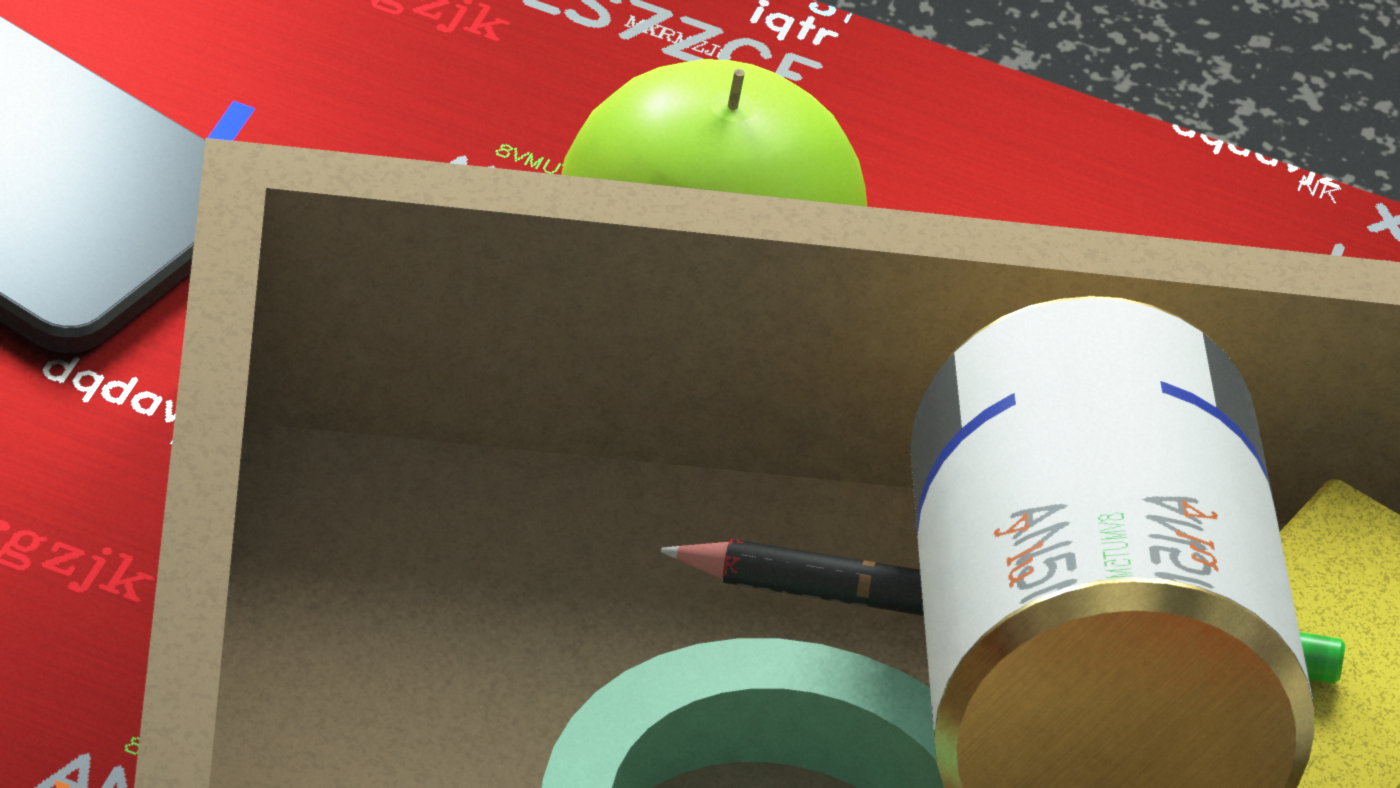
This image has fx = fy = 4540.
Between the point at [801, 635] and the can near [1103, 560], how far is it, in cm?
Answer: ~14.3 centimeters
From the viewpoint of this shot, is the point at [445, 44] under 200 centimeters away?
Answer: yes
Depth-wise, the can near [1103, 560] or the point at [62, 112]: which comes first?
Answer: the can near [1103, 560]
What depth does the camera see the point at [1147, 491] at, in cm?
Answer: ~88.9 centimeters
